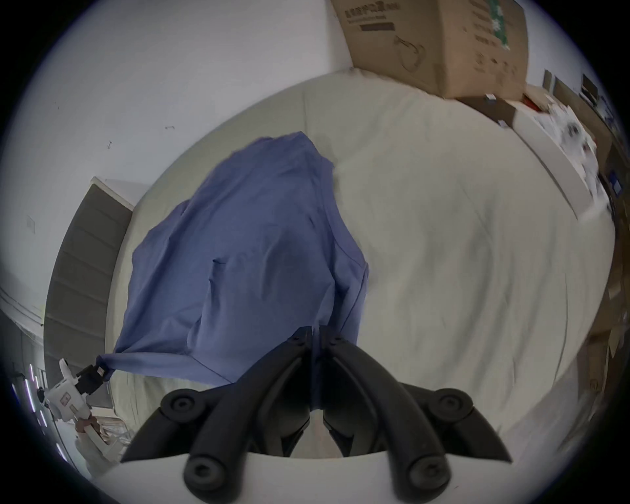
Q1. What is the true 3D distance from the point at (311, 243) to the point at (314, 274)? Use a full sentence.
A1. Measured point to point, the point at (311, 243) and the point at (314, 274) are 0.039 m apart.

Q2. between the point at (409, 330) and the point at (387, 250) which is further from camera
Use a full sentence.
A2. Checking the point at (409, 330) against the point at (387, 250), the farther from the camera turns out to be the point at (387, 250).

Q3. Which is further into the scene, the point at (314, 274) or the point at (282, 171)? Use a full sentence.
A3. Between the point at (314, 274) and the point at (282, 171), the more distant from the lens is the point at (282, 171).

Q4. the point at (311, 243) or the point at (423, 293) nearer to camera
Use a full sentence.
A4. The point at (311, 243) and the point at (423, 293) differ in depth, and the closer of them is the point at (423, 293).

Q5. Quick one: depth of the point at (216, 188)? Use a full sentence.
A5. The z-distance from the camera to the point at (216, 188) is 0.318 m.

